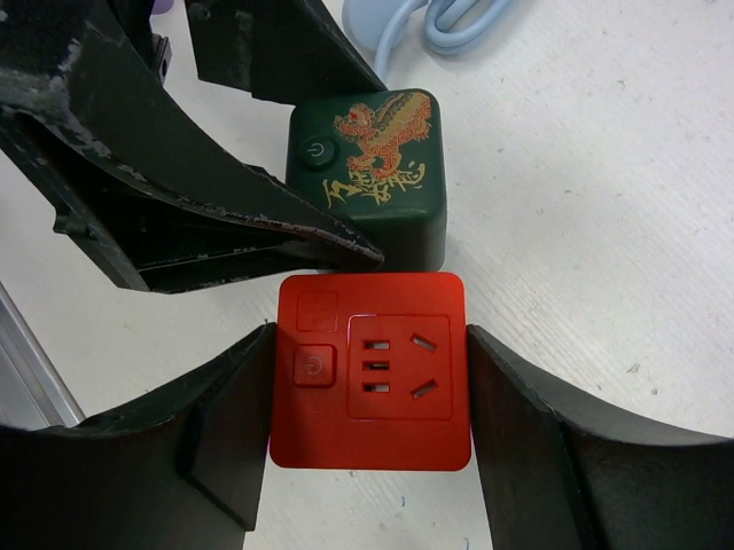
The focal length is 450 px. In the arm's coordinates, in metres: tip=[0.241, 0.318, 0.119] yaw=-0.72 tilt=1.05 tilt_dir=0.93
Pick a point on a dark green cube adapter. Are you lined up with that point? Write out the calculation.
Dark green cube adapter: pixel (365, 154)
Where the gripper would land if lowered straight down: (372, 336)
Error right in the image ≈ -0.001 m
Error up in the image ≈ 0.062 m
Image right, in the arm's axes = (cos(yaw), sin(yaw)) = (cos(-0.72), sin(-0.72)) = (0.752, -0.659)
Image up, in the arm's axes = (-sin(yaw), cos(yaw)) = (0.659, 0.752)
Move = error right · image right + error up · image up = -0.001 · (0.752, -0.659) + 0.062 · (0.659, 0.752) = (0.040, 0.047) m
Goal = tip + move = (0.241, 0.318) + (0.040, 0.047) = (0.281, 0.365) m
Length of the move = √(0.040² + 0.047²) = 0.062 m
Lined up (within 0.02 m)? 0.062 ≥ 0.02, so no
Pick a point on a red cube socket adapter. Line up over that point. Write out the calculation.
Red cube socket adapter: pixel (371, 395)
Where the gripper would land if lowered straight down: (372, 336)
Error right in the image ≈ 0.002 m
Error up in the image ≈ -0.018 m
Image right, in the arm's axes = (cos(yaw), sin(yaw)) = (cos(-0.72), sin(-0.72)) = (0.752, -0.659)
Image up, in the arm's axes = (-sin(yaw), cos(yaw)) = (0.659, 0.752)
Move = error right · image right + error up · image up = 0.002 · (0.752, -0.659) + (-0.018) · (0.659, 0.752) = (-0.010, -0.015) m
Goal = tip + move = (0.241, 0.318) + (-0.010, -0.015) = (0.231, 0.303) m
Length of the move = √((-0.010)² + (-0.015)²) = 0.018 m
Lined up already (within 0.02 m)? 0.018 < 0.02, so yes
